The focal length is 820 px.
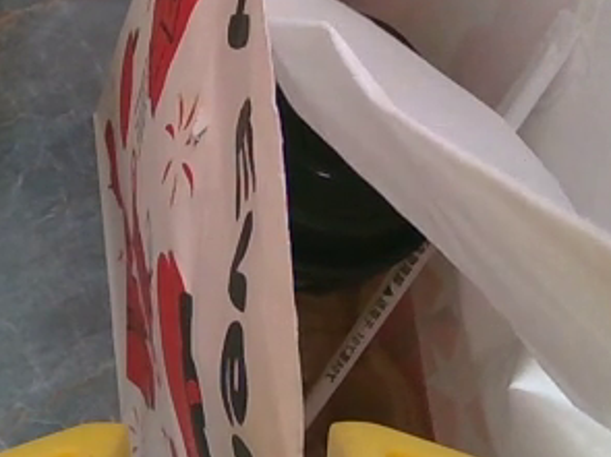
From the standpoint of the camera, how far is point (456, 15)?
264mm

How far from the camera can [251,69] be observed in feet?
0.326

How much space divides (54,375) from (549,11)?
224 mm

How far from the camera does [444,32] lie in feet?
0.892

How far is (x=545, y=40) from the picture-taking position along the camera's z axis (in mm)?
239

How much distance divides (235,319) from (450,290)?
19.5 cm

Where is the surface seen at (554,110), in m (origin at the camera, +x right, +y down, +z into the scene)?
(0.072, -0.035, 0.245)

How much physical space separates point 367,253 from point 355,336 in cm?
7.5

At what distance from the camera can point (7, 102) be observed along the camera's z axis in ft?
1.103

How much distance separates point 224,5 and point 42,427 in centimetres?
24.8

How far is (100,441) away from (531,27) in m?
0.198

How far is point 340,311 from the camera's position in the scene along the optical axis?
312 millimetres

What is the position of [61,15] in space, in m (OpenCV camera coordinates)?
(-0.110, -0.096, 0.353)

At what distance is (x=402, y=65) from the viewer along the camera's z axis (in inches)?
8.41

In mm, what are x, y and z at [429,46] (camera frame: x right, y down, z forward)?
(42, -62, 279)

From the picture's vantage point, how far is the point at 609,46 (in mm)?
222

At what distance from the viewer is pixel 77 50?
352mm

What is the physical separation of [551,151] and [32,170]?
20.6cm
